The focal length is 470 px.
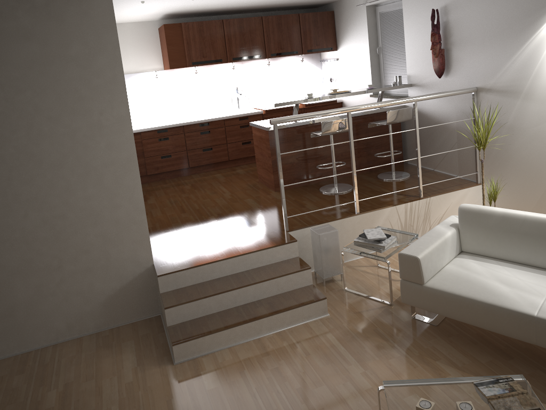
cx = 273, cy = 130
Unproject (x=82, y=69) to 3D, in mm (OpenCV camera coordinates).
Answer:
(-1451, -464, 3554)

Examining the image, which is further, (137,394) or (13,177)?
(13,177)

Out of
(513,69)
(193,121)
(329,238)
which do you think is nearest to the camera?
(329,238)

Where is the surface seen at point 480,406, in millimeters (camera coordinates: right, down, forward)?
(1013, 1347, 2278)

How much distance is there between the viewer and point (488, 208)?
11.6 ft

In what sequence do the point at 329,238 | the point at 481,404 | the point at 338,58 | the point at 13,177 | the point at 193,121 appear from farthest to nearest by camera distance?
the point at 338,58
the point at 193,121
the point at 329,238
the point at 13,177
the point at 481,404

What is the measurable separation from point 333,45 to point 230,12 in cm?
174

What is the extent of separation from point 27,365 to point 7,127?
1762 mm

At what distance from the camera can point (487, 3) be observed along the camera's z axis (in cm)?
462

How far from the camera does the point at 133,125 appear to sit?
23.6 feet

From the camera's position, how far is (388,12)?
6.39 m

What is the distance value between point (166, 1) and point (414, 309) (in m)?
4.08

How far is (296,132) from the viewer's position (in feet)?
18.5

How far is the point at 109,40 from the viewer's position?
3.60m

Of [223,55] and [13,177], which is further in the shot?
[223,55]

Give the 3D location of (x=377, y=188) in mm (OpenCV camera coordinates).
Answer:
(1181, 662, 5290)

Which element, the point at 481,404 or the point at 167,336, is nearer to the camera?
the point at 481,404

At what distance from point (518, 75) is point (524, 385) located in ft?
9.55

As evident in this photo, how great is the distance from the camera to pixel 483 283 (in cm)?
312

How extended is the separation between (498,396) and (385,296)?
5.27 feet

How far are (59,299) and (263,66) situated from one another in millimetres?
5033

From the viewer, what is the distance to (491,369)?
287cm

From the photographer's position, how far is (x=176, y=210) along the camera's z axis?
210 inches
